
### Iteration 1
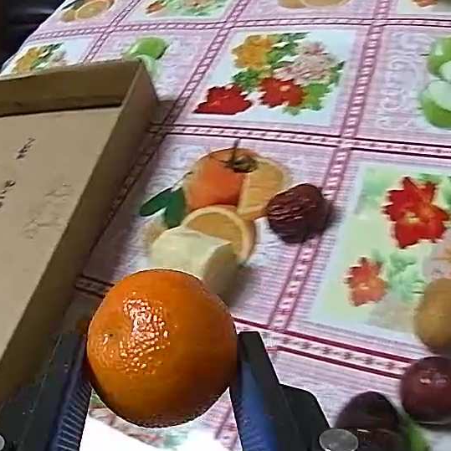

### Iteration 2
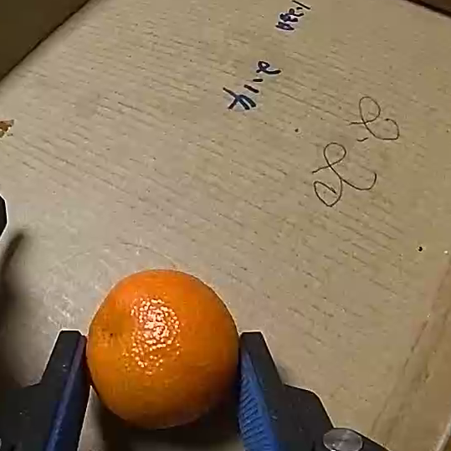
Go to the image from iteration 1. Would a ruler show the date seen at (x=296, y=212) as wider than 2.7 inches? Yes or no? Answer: no
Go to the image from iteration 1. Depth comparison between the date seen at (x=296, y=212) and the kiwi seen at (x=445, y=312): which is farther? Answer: Probably the date.
